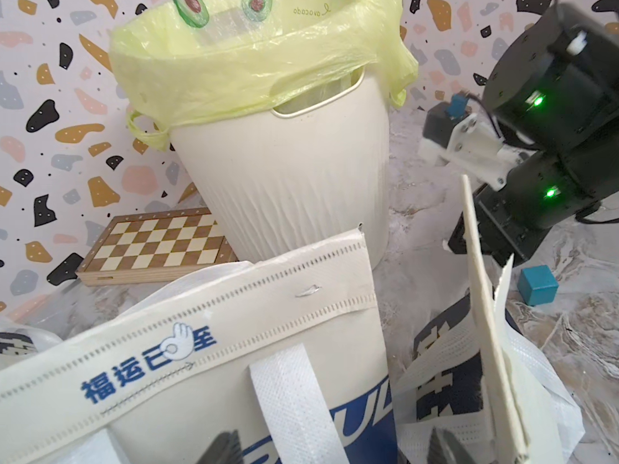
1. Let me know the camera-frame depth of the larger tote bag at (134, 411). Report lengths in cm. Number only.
15.4
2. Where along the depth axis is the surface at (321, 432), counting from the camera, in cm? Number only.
15.3
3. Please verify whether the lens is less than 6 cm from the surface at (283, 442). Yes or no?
no
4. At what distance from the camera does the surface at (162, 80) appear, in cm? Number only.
29.9
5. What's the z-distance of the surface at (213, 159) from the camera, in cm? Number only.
34.7
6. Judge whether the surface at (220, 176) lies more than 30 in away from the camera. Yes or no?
no
